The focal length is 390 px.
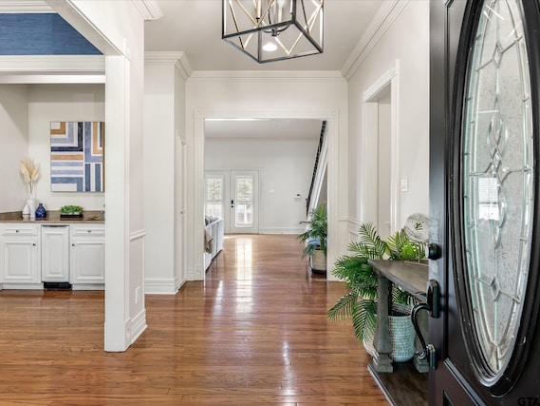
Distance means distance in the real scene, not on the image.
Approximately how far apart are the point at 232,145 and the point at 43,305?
8.62 meters

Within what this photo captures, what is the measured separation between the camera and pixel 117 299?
119 inches

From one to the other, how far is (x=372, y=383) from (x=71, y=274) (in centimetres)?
391

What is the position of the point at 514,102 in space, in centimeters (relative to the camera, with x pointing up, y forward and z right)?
(19, 75, 46)

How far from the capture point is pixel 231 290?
16.2ft

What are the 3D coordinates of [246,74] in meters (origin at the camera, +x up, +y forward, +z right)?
(1.82, 5.58, -0.34)

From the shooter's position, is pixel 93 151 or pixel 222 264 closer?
pixel 93 151

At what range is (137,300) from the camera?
3.34 m

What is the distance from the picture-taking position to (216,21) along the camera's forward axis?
402cm

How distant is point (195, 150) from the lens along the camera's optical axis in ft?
18.2

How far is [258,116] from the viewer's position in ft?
18.5

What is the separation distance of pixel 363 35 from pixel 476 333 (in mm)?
4097

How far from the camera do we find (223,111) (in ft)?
18.4

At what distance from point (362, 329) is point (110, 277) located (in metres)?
1.93

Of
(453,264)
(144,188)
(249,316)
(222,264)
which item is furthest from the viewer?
(222,264)

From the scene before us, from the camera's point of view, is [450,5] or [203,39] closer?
[450,5]

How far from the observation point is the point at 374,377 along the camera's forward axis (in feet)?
8.44

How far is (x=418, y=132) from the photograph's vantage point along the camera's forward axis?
309cm

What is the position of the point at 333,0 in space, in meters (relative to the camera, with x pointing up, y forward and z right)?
(1.84, 3.59, 0.58)

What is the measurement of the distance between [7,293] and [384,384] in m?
4.52

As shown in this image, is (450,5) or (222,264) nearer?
(450,5)

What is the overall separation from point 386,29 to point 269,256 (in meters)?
4.91

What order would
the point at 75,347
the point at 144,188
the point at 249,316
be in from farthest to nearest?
the point at 144,188
the point at 249,316
the point at 75,347
